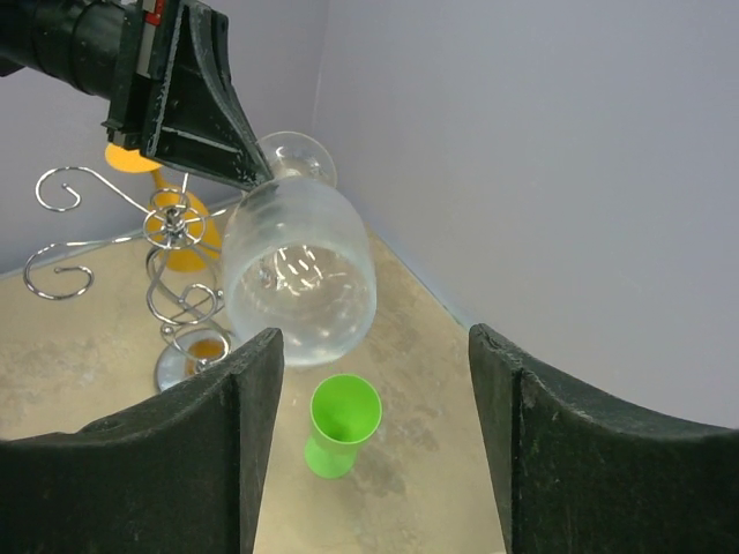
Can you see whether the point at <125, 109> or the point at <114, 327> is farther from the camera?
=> The point at <114, 327>
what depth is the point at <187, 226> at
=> ~45 centimetres
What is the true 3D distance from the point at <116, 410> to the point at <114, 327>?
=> ~14 centimetres
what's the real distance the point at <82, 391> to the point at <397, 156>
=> ~62 centimetres
